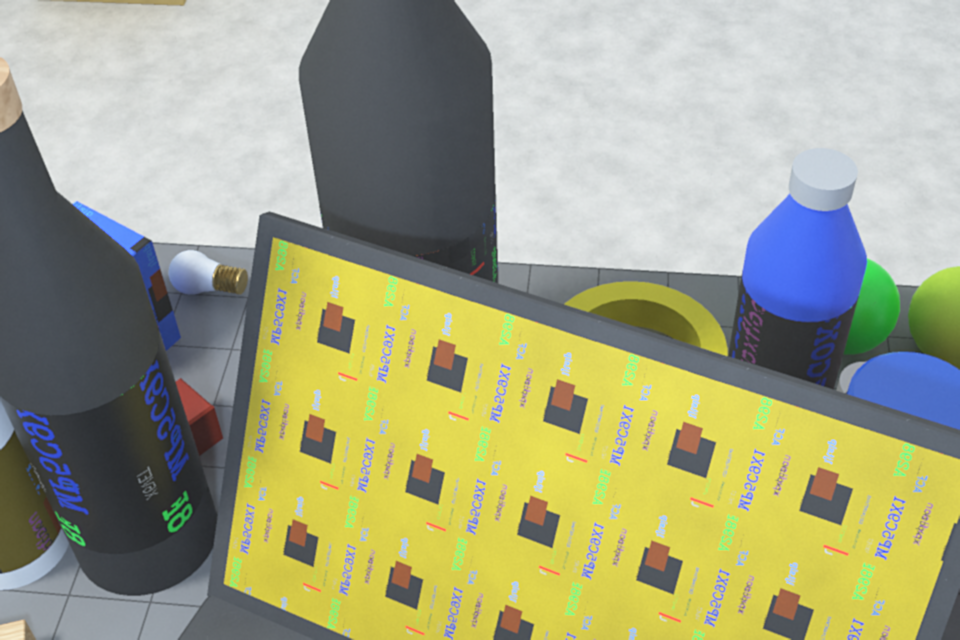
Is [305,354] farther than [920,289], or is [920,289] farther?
[920,289]

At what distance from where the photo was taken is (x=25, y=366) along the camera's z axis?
0.534m

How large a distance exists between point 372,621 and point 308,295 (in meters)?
0.161

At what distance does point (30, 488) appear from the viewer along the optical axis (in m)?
0.640

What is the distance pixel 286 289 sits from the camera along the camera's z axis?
58.9 centimetres

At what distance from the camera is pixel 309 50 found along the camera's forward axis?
0.572 m

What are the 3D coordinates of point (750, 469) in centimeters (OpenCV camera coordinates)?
(11.0, 6.1, 52.4)

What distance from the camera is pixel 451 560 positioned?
0.590 meters

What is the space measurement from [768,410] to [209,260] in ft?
1.348

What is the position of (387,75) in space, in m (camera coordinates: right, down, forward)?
(-0.039, -0.104, 0.546)

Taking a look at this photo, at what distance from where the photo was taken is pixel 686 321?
0.756 metres

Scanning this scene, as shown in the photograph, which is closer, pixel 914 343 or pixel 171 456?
pixel 171 456

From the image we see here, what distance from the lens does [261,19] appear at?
2.568 metres

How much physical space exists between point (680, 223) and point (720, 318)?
136.5 centimetres

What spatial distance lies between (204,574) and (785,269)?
0.336m

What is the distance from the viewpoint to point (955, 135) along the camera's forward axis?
2.261m

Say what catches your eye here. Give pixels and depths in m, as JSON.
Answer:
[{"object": "bottle", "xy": [803, 274], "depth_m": 0.620}]

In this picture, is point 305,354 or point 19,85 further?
point 19,85
